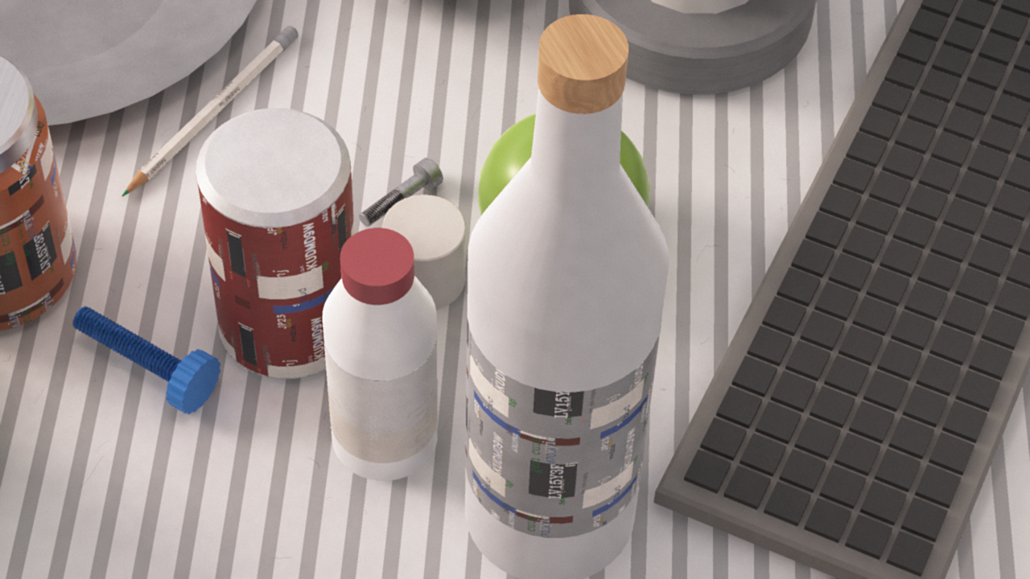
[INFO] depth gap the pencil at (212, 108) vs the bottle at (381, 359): 19.6 centimeters
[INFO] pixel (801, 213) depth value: 105.6 centimeters
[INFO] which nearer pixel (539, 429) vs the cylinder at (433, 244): pixel (539, 429)
